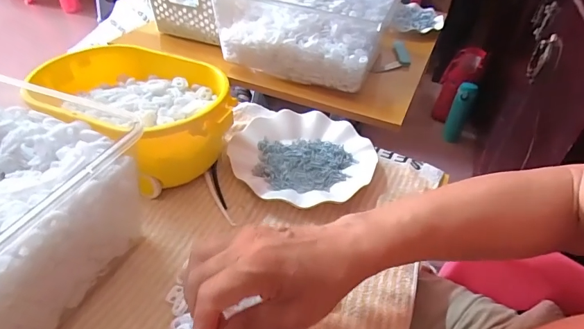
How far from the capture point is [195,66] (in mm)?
502

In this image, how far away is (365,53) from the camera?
627mm

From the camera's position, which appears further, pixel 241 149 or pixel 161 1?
pixel 161 1

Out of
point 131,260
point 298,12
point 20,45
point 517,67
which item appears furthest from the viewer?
point 20,45

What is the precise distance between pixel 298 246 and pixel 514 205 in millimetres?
203

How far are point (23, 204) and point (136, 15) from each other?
1597 millimetres

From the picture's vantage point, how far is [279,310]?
263 mm

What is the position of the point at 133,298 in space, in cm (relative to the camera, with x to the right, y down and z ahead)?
(-15.0, 12.7, 36.5)

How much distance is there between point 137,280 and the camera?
0.380 metres

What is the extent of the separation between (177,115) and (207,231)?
0.138 meters

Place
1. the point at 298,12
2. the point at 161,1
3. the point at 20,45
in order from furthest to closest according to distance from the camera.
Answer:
the point at 20,45
the point at 161,1
the point at 298,12

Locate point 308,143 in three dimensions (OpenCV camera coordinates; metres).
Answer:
(0.023, -0.029, 0.535)

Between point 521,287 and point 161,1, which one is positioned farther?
point 161,1

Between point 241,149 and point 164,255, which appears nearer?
point 164,255

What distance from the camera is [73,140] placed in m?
0.340

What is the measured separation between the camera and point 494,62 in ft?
4.469

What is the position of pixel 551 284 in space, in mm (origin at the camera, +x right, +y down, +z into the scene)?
(293, 135, 435)

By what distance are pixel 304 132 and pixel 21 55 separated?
1.727 metres

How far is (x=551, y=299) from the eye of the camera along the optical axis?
43.2 cm

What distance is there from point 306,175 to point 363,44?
275 millimetres

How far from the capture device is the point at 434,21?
0.927m

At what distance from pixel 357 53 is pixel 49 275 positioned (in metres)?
0.513

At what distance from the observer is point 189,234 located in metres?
0.416
